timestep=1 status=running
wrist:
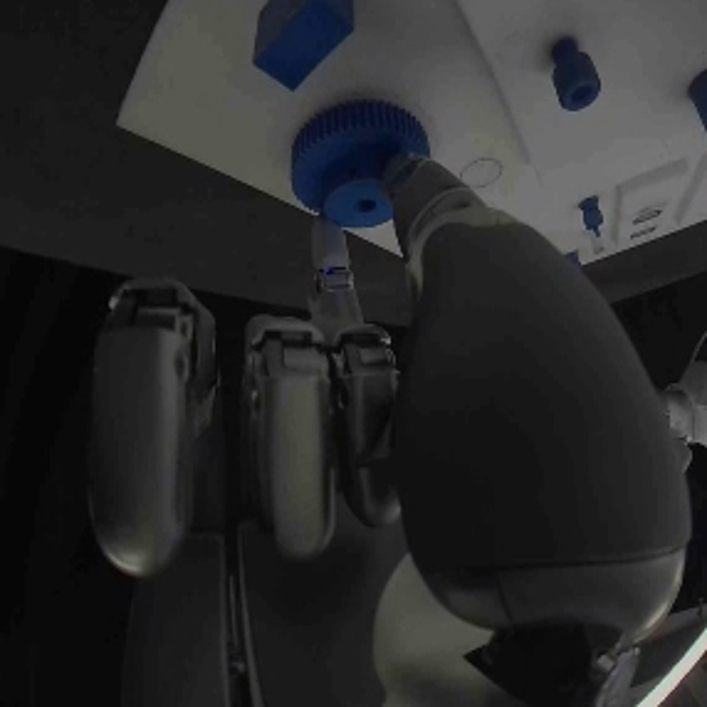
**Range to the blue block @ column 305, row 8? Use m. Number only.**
0.050

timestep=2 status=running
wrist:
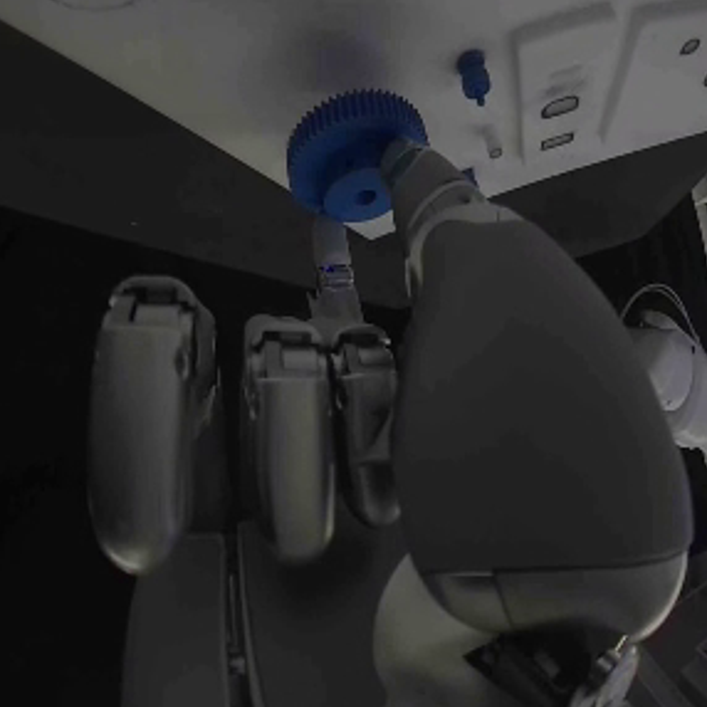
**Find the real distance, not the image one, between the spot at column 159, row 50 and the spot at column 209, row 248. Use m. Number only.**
0.215

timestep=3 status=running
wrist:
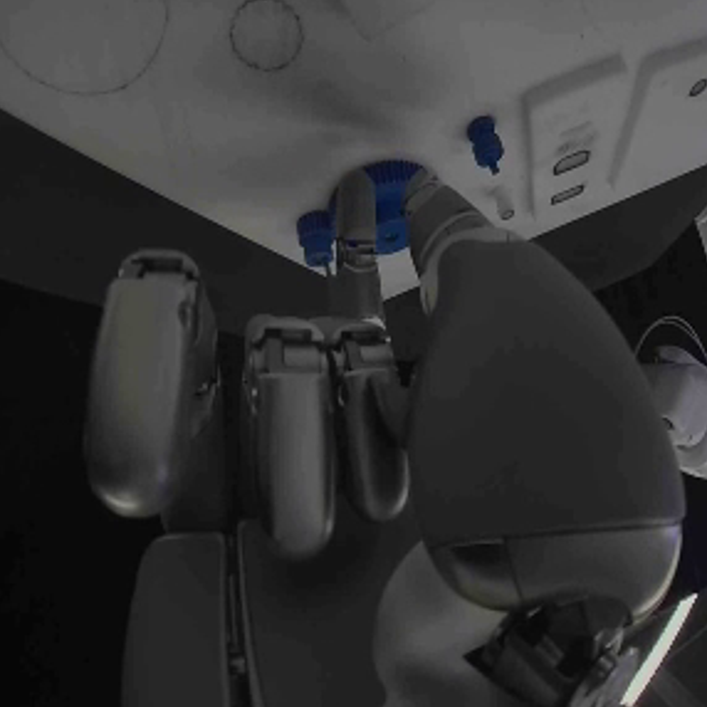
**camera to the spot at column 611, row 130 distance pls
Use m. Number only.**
0.130

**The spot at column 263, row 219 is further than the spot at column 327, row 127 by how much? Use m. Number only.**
0.051

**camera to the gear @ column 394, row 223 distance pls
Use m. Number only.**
0.162

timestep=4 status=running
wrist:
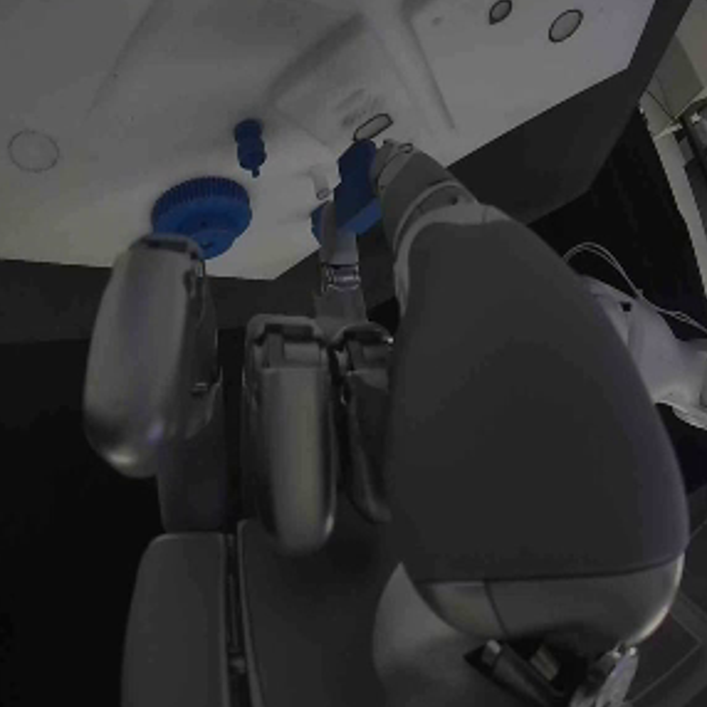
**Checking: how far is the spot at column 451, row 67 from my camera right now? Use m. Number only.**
0.137

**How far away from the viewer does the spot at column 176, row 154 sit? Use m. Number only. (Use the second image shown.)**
0.168

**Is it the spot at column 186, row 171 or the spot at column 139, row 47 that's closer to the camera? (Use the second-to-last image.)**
spot at column 139, row 47

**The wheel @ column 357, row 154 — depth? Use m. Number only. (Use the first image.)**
0.111

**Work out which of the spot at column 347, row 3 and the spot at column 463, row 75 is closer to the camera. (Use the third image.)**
spot at column 347, row 3

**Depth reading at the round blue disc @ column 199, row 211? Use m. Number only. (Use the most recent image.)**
0.170

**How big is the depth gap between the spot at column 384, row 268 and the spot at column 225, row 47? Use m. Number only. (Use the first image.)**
0.186

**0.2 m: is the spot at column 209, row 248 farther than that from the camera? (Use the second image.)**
Yes

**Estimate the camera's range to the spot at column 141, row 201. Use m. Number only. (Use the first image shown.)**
0.155

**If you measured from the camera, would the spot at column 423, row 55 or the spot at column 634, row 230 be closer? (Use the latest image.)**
spot at column 423, row 55

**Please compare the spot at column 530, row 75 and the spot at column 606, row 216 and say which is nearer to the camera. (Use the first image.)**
spot at column 530, row 75

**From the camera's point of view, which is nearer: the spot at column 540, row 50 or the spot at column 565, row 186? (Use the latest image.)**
spot at column 540, row 50

